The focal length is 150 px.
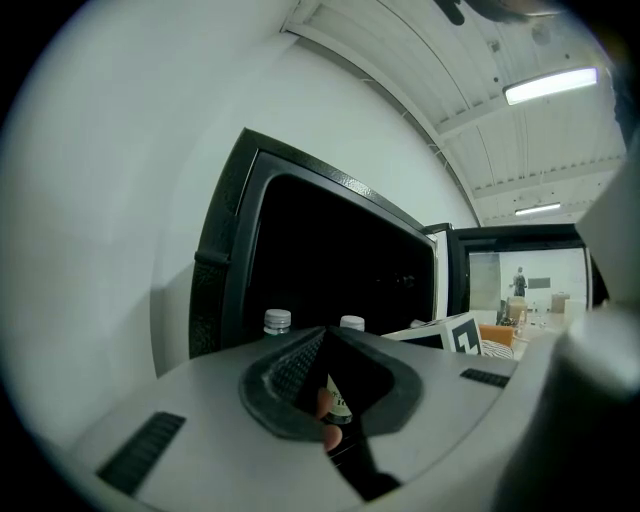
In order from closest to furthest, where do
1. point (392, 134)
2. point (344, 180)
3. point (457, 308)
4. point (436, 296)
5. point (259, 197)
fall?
1. point (259, 197)
2. point (344, 180)
3. point (457, 308)
4. point (436, 296)
5. point (392, 134)

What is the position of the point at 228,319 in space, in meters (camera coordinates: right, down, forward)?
(-0.061, 0.043, 0.085)

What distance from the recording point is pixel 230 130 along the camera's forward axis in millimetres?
384

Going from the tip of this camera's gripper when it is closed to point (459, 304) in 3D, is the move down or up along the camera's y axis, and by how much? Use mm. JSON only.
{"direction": "down", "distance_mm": 41}

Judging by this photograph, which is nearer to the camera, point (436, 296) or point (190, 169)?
point (436, 296)

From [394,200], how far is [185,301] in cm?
104.5

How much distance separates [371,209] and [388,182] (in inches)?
32.03

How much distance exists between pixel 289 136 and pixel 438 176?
6.161ft

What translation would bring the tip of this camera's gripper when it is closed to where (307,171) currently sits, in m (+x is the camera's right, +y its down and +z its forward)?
(-0.021, -0.129, 0.019)

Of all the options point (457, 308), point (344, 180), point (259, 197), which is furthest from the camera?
point (457, 308)

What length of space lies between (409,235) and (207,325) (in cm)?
26.6

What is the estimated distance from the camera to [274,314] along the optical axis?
206 millimetres

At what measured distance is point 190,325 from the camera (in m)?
0.072

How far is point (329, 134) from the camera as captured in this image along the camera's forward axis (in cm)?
61.4

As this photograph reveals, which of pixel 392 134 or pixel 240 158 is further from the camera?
pixel 392 134

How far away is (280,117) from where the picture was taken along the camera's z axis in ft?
1.602

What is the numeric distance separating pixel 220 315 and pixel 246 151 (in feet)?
0.404

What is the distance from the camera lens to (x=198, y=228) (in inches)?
13.62

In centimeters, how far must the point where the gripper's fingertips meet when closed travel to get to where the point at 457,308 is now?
26.5

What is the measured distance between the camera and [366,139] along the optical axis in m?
0.762

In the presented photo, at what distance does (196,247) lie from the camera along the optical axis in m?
0.343

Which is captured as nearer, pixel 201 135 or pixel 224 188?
pixel 224 188

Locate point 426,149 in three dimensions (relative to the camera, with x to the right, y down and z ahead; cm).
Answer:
(126.6, -126.0, 139.7)

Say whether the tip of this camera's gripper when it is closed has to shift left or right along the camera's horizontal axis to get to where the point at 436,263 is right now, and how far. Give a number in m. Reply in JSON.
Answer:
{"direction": "right", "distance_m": 0.225}

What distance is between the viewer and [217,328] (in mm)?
80

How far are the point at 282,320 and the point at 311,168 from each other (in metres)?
0.201

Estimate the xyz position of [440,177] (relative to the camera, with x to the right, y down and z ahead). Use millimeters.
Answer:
(1499, -961, 1502)
